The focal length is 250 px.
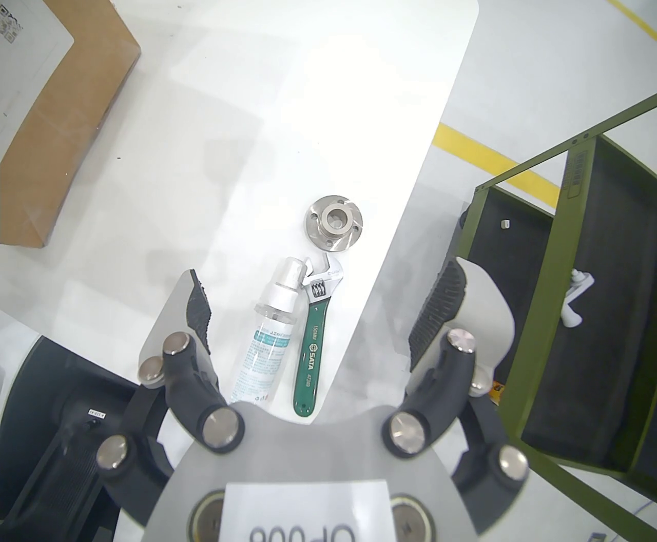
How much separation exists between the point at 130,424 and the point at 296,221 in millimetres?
203

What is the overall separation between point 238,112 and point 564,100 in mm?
1595

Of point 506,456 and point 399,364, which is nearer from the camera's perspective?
point 506,456

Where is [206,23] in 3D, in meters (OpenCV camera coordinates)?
(-0.125, -0.274, 0.260)

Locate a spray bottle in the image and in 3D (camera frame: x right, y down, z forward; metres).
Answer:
[272, 334], at (-0.037, 0.059, 0.205)

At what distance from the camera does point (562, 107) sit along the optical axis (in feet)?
3.342

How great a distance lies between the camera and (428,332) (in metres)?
0.092

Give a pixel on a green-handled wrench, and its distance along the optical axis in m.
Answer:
[313,340], 0.234 m

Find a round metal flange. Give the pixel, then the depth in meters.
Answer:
(335, 220), 0.246 meters

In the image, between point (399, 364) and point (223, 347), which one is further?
point (399, 364)

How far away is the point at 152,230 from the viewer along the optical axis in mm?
241

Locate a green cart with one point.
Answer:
(549, 305)

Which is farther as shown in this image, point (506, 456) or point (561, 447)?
point (561, 447)

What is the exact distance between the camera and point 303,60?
10.36 inches

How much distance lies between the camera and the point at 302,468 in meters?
0.053

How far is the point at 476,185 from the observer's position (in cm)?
91.8

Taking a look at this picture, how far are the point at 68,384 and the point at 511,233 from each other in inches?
49.99

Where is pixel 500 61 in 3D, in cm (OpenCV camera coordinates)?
(83.1, -91.5, 100.4)

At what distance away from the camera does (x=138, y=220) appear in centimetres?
24.1

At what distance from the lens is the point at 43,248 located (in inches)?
9.15

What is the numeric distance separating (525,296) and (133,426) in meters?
1.052
